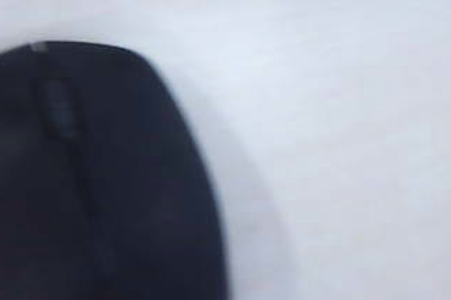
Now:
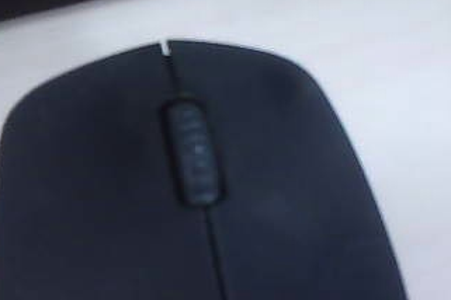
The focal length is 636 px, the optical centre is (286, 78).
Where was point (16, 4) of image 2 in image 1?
out of view
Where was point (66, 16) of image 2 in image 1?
out of view
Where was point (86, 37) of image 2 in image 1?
out of view
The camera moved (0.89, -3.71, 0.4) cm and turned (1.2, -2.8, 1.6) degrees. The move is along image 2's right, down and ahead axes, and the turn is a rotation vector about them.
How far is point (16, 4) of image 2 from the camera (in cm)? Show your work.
In image 1: out of view, so can't triangulate
Depth by eye ≈ 19.4 cm
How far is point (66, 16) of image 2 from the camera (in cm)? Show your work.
In image 1: out of view, so can't triangulate
Depth by eye ≈ 20.6 cm
